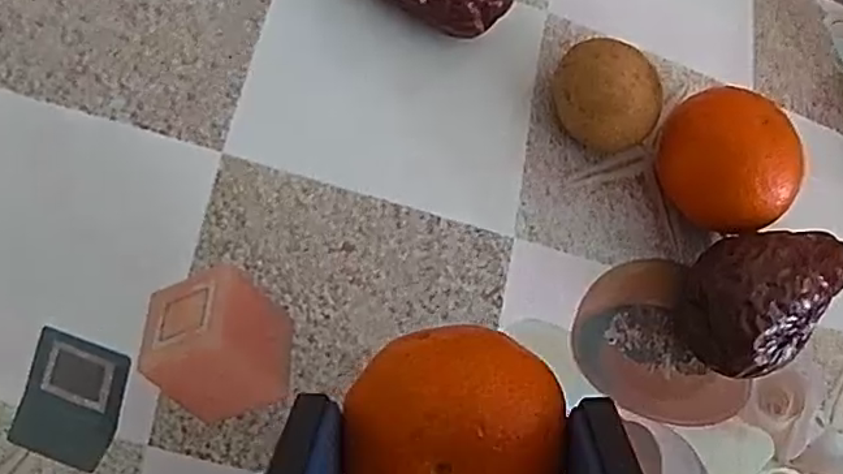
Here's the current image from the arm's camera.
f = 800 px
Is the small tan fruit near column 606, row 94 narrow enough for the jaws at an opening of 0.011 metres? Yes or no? no
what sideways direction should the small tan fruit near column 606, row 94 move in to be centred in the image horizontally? left
